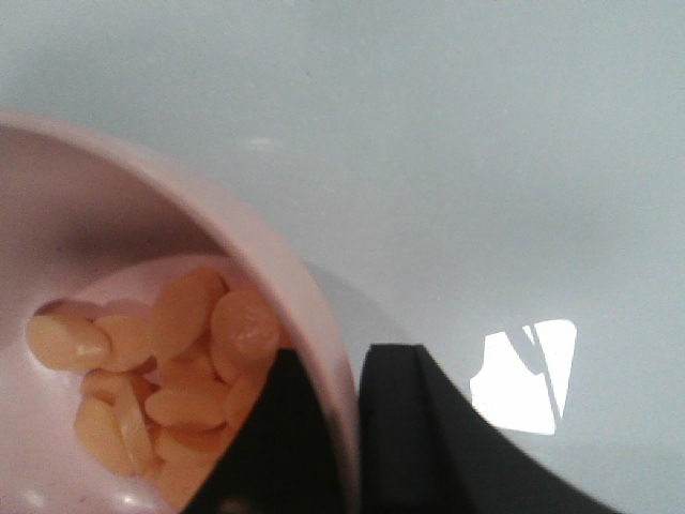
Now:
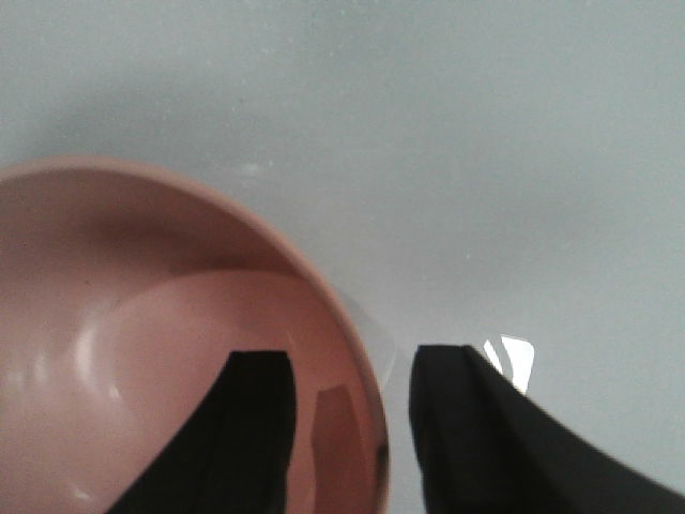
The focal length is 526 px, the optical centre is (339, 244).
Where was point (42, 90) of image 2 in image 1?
[97, 80]
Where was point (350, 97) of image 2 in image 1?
[425, 57]
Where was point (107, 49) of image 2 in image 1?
[161, 31]
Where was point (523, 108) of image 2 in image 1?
[621, 50]
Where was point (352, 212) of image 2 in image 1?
[434, 182]
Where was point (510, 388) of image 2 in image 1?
on the gripper
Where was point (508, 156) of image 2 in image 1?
[607, 105]
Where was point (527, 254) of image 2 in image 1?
[633, 212]
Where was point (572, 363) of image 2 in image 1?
out of view
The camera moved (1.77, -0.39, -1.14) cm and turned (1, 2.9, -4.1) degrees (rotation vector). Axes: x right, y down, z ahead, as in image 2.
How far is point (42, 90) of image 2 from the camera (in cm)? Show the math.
Match in image 1: (97, 80)
Lens distortion: small
With the camera's turn undone = (97, 80) rotated by (-1, -2.9, 4.1) degrees = (78, 68)
Disparity in x = 78 − 42 = 36 px
Pixels from centre = 78 − 339 = -261 px
Depth = (focal length × move right − pixels from centre × move ahead) ÷ disparity = (526 × 1.77 − (-261) × (-1.14)) ÷ 36 = (931.02 − 297.54) ÷ 36 = 633.48 ÷ 36 = 17.6 cm
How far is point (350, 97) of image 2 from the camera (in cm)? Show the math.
Match in image 1: (425, 57)
Lens distortion: small
With the camera's turn undone = (425, 57) rotated by (-1, -2.9, 4.1) degrees = (410, 74)
Disparity in x = 410 − 350 = 60 px
Pixels from centre = 410 − 339 = 71 px
Depth = (focal length × move right − pixels from centre × move ahead) ÷ disparity = (526 × 1.77 − 71 × (-1.14)) ÷ 60 = (931.02 − (-80.94)) ÷ 60 = 1011.96 ÷ 60 = 16.9 cm
